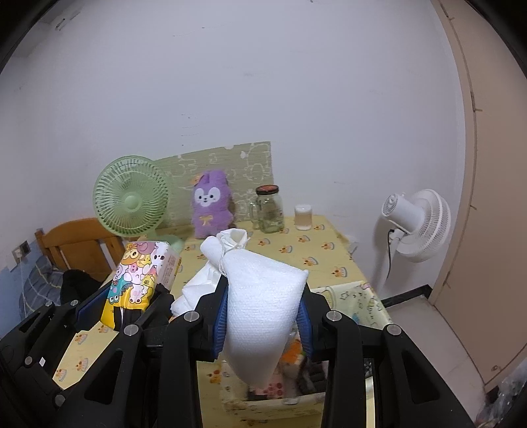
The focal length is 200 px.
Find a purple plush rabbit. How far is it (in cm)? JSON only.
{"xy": [211, 207], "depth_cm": 61.7}
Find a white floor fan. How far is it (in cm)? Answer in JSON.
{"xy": [415, 224], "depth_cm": 57.0}
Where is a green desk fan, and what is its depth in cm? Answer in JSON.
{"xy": [132, 201], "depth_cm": 41.3}
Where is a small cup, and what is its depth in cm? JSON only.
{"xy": [303, 217], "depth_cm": 62.3}
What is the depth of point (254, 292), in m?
0.09
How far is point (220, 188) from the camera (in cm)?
63.0
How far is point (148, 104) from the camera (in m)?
0.54
